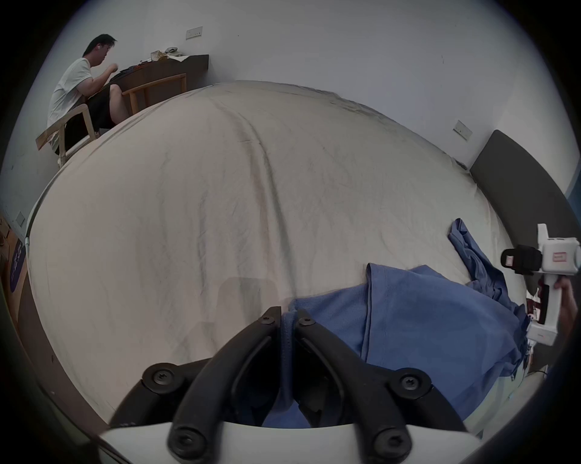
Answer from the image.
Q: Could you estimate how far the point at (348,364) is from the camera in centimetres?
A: 5.1 cm
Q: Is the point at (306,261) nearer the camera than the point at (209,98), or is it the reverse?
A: the point at (306,261)
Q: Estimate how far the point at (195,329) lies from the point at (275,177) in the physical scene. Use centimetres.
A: 20.1 cm
